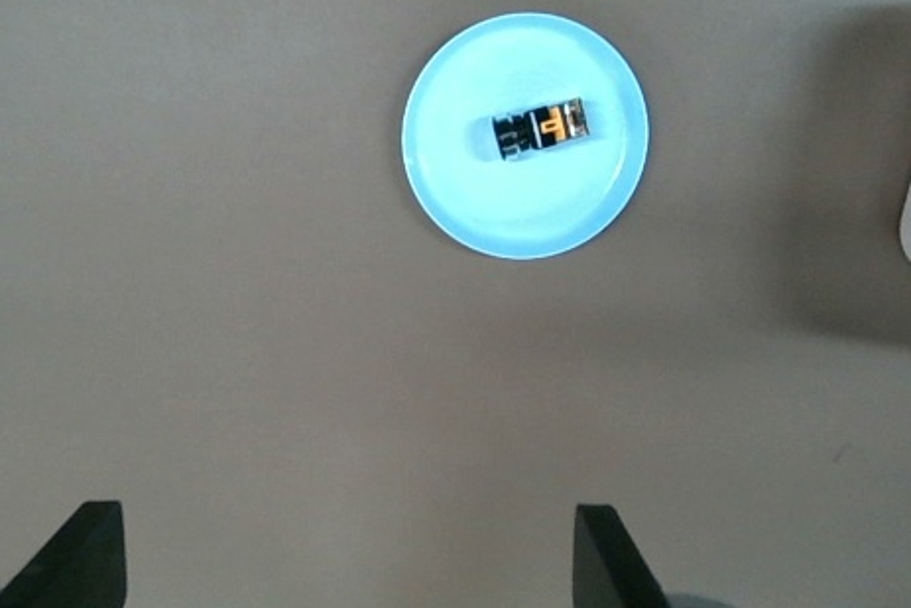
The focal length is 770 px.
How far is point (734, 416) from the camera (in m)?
0.63
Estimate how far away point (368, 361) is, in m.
0.64
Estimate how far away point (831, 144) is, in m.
0.58
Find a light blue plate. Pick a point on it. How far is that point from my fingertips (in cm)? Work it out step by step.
Where the fingertips would meet: pixel (350, 546), depth ≈ 16.4 cm
Light blue plate: pixel (534, 205), depth ≈ 60.2 cm
Forward = object depth - fingertip depth = 60.2 - 16.4 = 43.8 cm
Right of the fingertips ≈ 11.8 cm
Down from the fingertips ≈ -10.4 cm
Total distance = √(forward² + right² + down²) = √(43.8² + 11.8² + (-10.4)²) = 46.5 cm
